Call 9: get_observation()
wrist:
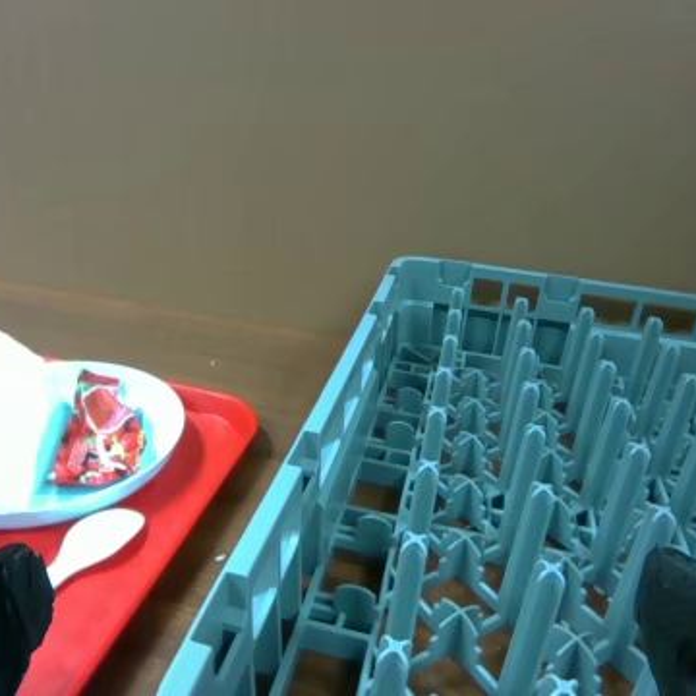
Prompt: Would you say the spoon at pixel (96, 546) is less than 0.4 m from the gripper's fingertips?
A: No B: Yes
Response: B

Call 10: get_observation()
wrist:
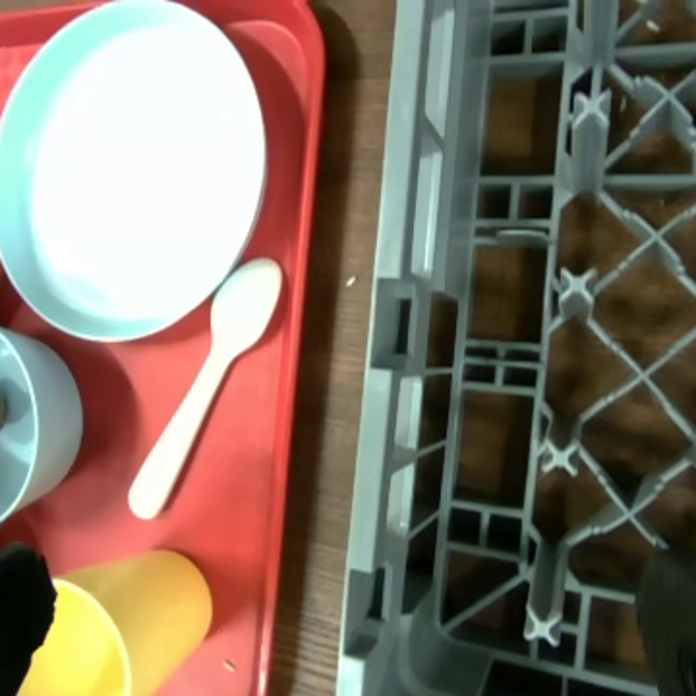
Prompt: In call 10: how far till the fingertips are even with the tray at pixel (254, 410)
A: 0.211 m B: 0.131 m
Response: A

